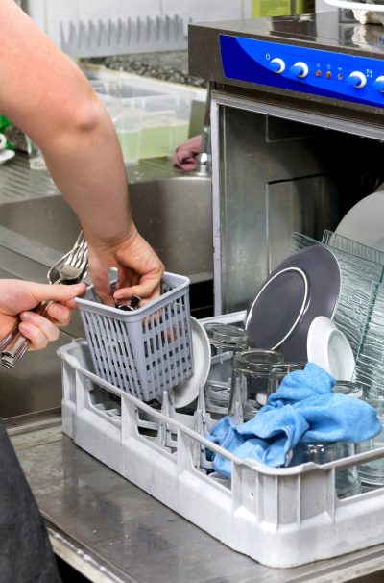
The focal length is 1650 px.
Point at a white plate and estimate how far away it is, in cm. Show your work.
Location: (200, 367)
Opposite edges: (185, 406), (203, 327)
Size in pixels = sqrt((203 - 185)^2 + (406 - 327)^2) = 81 px
Actual size ≈ 11.0 cm
Depth = focal length * actual size / size in pixels = 1650 * 11.0 / 81 = 224.1 cm
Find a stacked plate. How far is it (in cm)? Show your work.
Location: (295, 302)
Opposite edges: (264, 348), (329, 249)
Size in pixels = sqrt((329 - 264)^2 + (348 - 249)^2) = 118 px
Actual size ≈ 16.8 cm
Depth = focal length * actual size / size in pixels = 1650 * 16.8 / 118 = 234.9 cm
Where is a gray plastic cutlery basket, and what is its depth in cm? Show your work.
Location: (142, 340)
Opposite edges: (91, 353), (190, 328)
Size in pixels = sqrt((190 - 91)^2 + (353 - 328)^2) = 102 px
Actual size ≈ 13.4 cm
Depth = focal length * actual size / size in pixels = 1650 * 13.4 / 102 = 216.8 cm
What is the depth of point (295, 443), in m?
1.956
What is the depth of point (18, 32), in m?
1.939
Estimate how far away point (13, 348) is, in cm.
213.2
